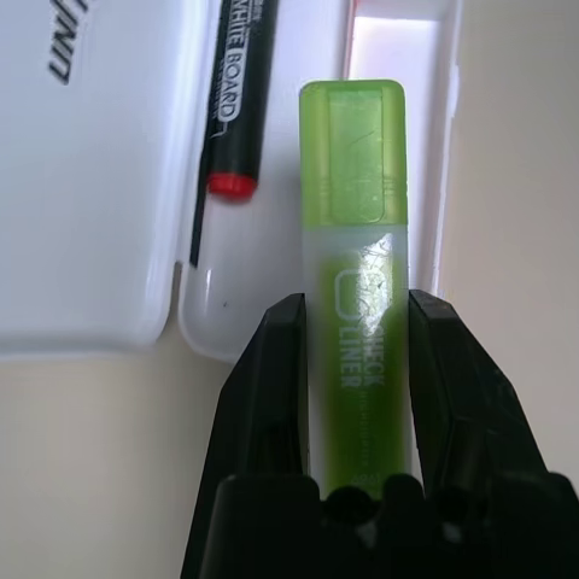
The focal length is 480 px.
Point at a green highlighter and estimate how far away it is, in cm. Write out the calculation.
Position in the image: (352, 120)
Endpoints: (305, 290), (406, 288)
Apparent size = √((406 − 305)² + (290 − 288)²) = 101 px
Physical size ≈ 2.3 cm
Distance from the camera = focal length × physical size / apparent size = 480 × 2.3 / 101 = 10.9 cm
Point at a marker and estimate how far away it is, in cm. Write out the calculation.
Position in the image: (249, 21)
Endpoints: (213, 95), (267, 101)
Apparent size = √((267 − 213)² + (101 − 95)²) = 54 px
Physical size ≈ 1.9 cm
Distance from the camera = focal length × physical size / apparent size = 480 × 1.9 / 54 = 16.9 cm
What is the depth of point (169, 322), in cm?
17.1
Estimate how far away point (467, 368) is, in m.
0.09
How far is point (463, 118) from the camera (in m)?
0.18
